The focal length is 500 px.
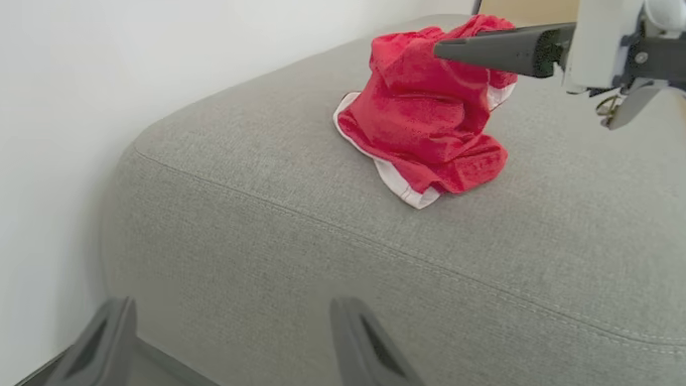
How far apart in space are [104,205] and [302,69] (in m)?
0.314

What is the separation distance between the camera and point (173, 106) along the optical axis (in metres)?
0.616

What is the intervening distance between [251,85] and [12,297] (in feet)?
1.210

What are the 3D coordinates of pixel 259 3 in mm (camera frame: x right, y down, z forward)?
(-116, -263, 707)

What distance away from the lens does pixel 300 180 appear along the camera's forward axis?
42.1cm

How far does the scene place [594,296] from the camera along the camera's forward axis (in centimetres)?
35.4

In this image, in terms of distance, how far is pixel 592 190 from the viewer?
0.443m

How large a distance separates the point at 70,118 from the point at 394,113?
32.3cm

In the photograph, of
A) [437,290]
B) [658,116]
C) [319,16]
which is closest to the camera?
[437,290]

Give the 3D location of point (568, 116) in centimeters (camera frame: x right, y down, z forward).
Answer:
(23.0, -7.7, 57.5)

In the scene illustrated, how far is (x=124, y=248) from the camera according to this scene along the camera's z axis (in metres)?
0.482

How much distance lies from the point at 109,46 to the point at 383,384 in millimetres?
517

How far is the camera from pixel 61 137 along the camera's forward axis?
0.476 meters

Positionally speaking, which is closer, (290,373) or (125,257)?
(290,373)

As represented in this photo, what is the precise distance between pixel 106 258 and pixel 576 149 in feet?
1.590

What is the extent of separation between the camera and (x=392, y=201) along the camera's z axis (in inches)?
15.91

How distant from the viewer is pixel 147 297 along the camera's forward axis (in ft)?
1.608

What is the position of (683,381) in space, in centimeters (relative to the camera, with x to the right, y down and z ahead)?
(21.3, 12.0, 34.0)

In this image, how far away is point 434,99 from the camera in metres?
0.418

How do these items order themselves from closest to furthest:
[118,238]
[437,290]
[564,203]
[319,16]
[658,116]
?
[437,290] < [564,203] < [118,238] < [658,116] < [319,16]

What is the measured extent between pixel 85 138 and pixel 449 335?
1.348ft

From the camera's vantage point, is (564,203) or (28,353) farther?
(28,353)
